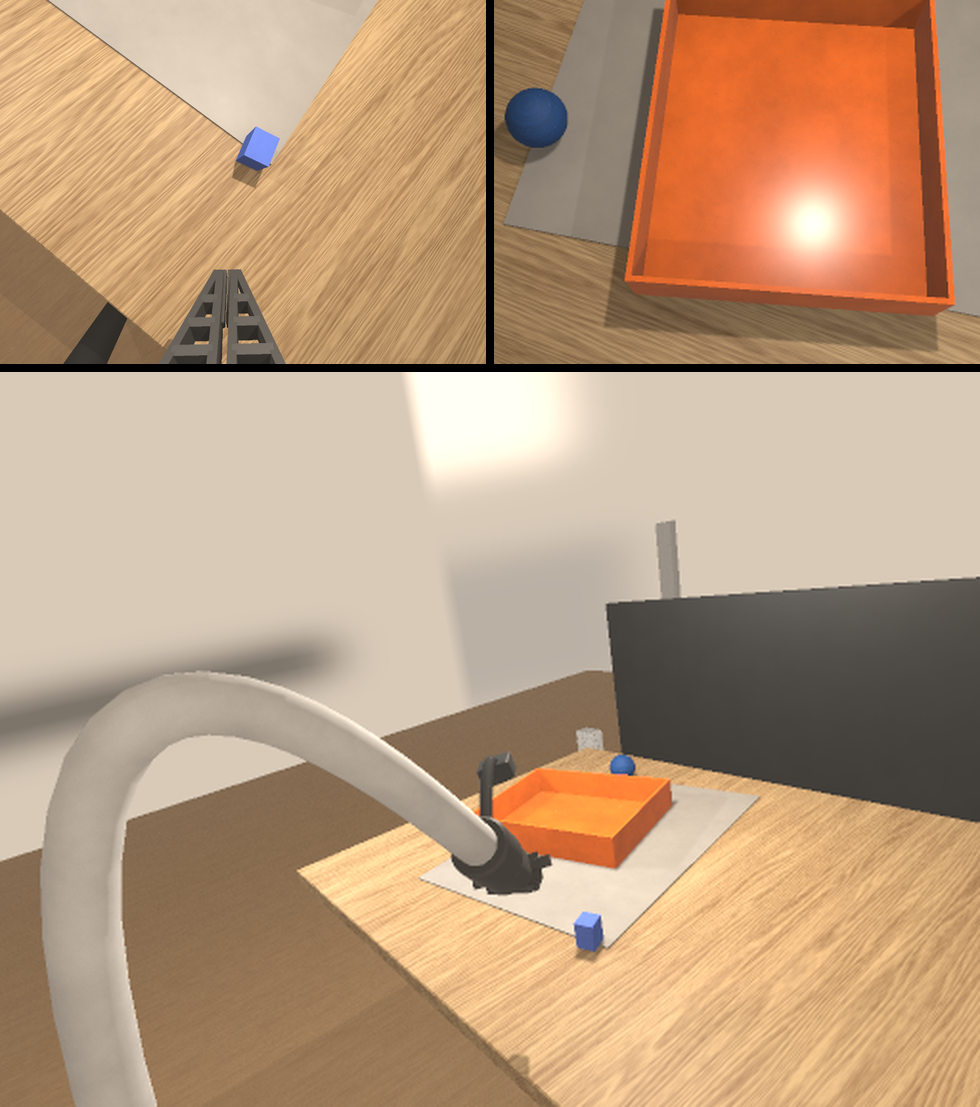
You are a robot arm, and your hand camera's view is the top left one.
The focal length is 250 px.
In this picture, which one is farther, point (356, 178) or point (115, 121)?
point (356, 178)

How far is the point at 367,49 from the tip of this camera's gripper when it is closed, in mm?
340

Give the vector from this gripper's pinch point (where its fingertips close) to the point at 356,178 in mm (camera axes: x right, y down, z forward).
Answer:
(147, -49, 185)

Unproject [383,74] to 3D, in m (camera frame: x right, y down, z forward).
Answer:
(0.184, -0.140, 0.331)

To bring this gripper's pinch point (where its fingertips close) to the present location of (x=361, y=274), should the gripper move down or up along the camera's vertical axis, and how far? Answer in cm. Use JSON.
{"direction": "down", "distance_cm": 6.6}

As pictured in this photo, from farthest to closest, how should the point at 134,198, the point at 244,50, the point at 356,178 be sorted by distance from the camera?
the point at 356,178
the point at 244,50
the point at 134,198

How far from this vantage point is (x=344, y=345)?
0.29 m

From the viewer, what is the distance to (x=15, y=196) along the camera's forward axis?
0.744ft

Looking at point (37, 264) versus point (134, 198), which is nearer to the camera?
point (134, 198)

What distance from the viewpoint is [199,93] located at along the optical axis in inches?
10.60

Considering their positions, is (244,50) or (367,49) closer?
(244,50)

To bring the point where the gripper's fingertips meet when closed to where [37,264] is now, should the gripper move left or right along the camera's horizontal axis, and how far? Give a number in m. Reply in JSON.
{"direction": "left", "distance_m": 0.801}

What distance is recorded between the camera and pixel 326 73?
308mm

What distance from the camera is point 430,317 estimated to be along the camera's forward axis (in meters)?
0.32

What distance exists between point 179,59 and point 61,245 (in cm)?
21.4

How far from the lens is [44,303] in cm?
99.5

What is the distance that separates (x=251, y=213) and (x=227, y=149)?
0.07 m

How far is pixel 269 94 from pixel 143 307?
258 millimetres

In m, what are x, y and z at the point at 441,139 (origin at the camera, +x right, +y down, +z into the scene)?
(0.272, -0.059, 0.347)

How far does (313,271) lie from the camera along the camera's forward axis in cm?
29.0

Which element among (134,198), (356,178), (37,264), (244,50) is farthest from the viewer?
(37,264)

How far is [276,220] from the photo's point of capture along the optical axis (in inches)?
11.15

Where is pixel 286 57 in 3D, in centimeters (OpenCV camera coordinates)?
(5.1, -14.5, 29.6)

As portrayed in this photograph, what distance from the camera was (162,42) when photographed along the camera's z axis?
0.26m

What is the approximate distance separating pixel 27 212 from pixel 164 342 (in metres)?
0.18

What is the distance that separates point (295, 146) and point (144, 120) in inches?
6.57

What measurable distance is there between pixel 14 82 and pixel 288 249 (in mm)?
312
